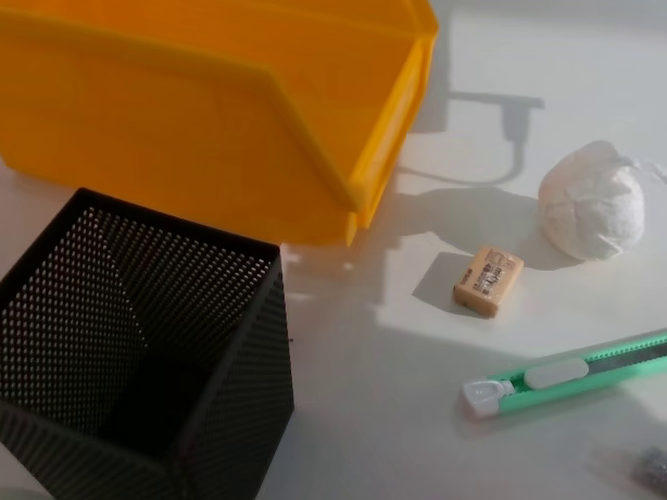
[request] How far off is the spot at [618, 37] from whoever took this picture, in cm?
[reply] approximately 45.3 cm
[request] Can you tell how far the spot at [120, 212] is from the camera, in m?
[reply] approximately 0.217 m
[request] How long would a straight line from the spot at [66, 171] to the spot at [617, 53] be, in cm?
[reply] approximately 35.0 cm
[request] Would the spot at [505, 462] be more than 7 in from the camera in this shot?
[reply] yes
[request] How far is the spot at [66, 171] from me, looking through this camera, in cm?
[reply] approximately 35.0 cm
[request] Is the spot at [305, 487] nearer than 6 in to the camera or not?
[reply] no
